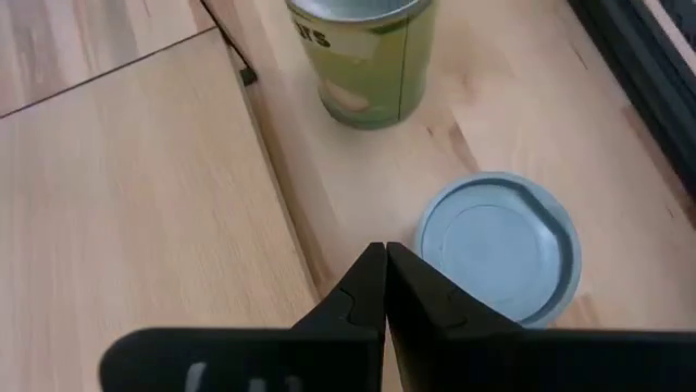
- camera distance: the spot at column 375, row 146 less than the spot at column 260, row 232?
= No
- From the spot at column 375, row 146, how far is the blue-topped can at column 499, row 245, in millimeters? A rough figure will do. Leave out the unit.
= 96
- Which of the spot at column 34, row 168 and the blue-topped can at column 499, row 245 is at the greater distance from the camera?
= spot at column 34, row 168
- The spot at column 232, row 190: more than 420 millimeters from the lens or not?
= No
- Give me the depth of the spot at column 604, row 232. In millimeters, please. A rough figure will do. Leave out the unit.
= 189
